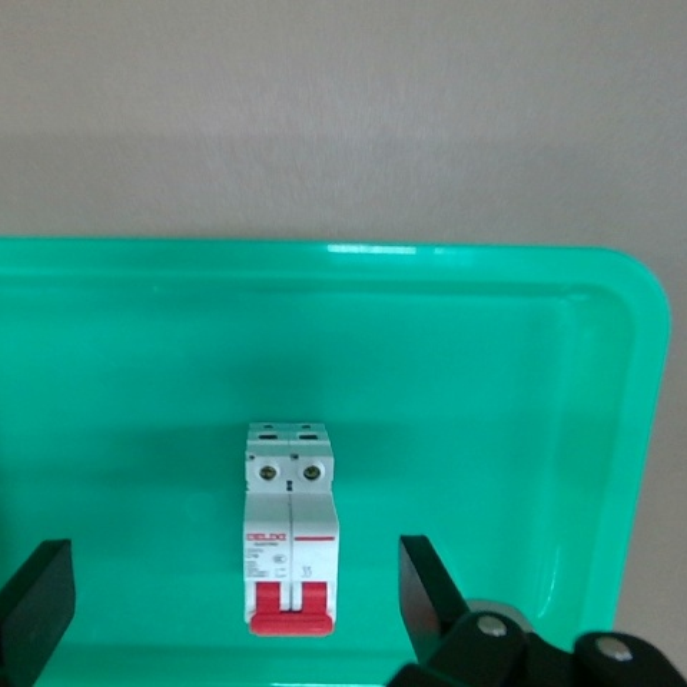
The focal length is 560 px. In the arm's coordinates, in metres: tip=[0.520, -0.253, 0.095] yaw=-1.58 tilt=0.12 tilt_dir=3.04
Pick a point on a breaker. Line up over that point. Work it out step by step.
Breaker: pixel (292, 524)
Where the gripper would land: (246, 453)
Error right in the picture ≈ 0.018 m
Error up in the picture ≈ -0.017 m
Picture right, in the arm's axes = (cos(yaw), sin(yaw)) = (cos(-1.58), sin(-1.58)) = (-0.009, -1.000)
Picture up, in the arm's axes = (-sin(yaw), cos(yaw)) = (1.000, -0.009)
Move = error right * picture right + error up * picture up = 0.018 * (-0.009, -1.000) + (-0.017) * (1.000, -0.009) = (-0.017, -0.018) m
New position = tip + move = (0.520, -0.253) + (-0.017, -0.018) = (0.503, -0.271) m
Distance to move = sqrt((-0.017)^2 + (-0.018)^2) = 0.025 m
Lined up before the move (within 0.02 m)? 0.025 >= 0.02, so no
